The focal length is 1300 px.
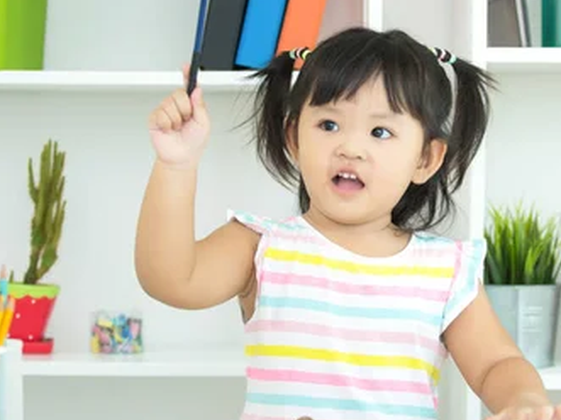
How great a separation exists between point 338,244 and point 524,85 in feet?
2.48

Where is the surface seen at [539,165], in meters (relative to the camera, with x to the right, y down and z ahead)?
(0.43, -0.07, 2.14)

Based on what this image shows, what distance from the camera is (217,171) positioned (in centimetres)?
215

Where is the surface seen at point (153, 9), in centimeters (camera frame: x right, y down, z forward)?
(-21, -33, 213)

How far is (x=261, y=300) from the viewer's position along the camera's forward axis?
4.96 ft

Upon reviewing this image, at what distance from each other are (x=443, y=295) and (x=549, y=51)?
531mm

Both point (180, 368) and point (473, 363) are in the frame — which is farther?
point (180, 368)

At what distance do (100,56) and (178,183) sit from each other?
0.87 metres

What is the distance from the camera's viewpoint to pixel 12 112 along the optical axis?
216cm

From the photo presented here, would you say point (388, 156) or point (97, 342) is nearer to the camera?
point (388, 156)

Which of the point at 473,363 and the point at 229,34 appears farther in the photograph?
the point at 229,34

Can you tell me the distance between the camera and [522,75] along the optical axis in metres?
2.14

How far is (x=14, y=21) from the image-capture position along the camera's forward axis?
1.92 m

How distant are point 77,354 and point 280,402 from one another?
654 millimetres

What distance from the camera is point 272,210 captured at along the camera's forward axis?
2143 millimetres

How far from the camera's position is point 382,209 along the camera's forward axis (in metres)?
1.48

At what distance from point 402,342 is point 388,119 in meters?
0.25

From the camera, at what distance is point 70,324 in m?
2.15

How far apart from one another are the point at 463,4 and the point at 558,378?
0.57m

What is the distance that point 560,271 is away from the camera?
209 cm

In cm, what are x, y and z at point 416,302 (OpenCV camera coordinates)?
(15, 10, 148)
